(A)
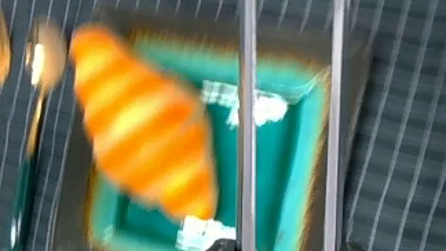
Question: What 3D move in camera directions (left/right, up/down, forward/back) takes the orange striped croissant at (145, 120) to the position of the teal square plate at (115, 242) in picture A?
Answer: Left: 38mm / down: 83mm / forward: 61mm.

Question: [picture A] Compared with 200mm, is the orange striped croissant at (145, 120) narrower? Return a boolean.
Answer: True

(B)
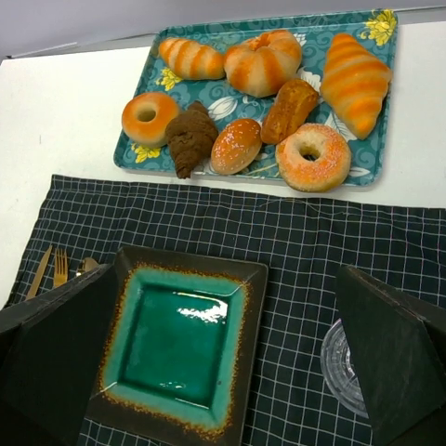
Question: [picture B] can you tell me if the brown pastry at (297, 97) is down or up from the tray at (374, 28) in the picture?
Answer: Down.

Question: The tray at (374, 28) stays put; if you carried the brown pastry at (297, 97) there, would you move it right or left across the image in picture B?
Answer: Right.

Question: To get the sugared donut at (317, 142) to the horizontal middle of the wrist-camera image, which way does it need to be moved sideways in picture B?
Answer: Left.

